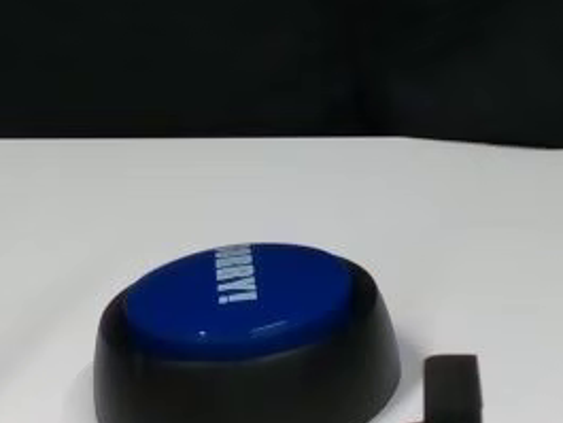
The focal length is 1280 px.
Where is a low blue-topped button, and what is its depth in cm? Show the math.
Pixel: (226, 302)
Opposite edges: (125, 318), (350, 285)
Apparent span = √((350 - 125)² + (318 - 285)²) = 227 px
True span ≈ 6.3 cm
Distance from the camera = focal length · true span / apparent span = 1280 · 6.3 / 227 = 35.5 cm
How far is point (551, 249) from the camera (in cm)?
46.5
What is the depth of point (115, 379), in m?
0.348
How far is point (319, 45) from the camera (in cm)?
61.1
